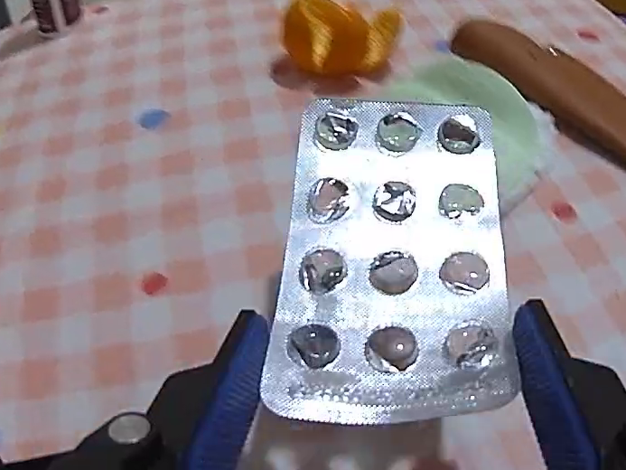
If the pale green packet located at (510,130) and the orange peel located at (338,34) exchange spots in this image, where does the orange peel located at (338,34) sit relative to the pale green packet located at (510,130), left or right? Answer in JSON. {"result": "right"}
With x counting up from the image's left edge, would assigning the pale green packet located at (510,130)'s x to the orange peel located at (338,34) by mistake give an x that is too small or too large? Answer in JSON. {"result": "too large"}
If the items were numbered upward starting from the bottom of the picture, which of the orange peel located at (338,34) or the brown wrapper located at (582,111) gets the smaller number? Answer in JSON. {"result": "the brown wrapper"}
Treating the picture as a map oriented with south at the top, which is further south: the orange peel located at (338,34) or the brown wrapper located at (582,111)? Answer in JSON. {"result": "the orange peel"}
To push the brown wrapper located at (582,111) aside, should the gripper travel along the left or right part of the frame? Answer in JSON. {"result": "right"}
